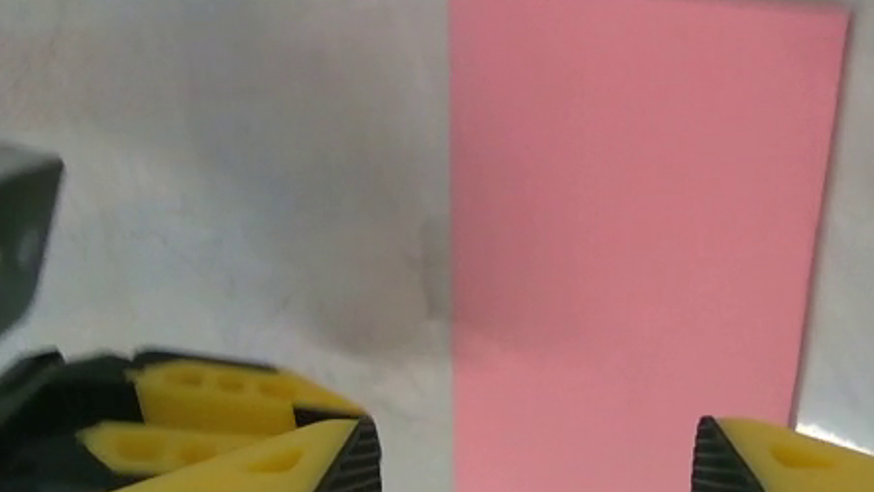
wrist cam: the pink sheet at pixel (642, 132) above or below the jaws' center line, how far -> 3 millimeters up
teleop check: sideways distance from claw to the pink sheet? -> 25 millimeters right
